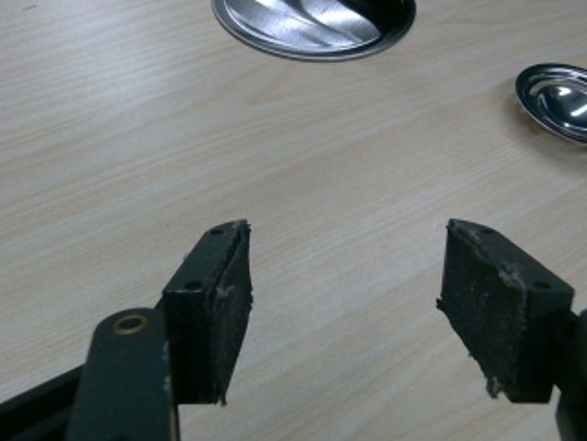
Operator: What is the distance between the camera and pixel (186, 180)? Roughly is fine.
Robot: 20cm
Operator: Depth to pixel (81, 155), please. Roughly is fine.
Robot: 21cm
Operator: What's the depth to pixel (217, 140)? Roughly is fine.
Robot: 22cm
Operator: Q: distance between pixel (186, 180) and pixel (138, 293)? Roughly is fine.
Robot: 6cm
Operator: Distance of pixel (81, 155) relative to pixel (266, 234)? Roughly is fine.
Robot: 11cm
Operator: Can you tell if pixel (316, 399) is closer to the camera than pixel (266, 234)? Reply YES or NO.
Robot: YES
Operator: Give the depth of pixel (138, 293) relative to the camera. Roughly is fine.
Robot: 17cm
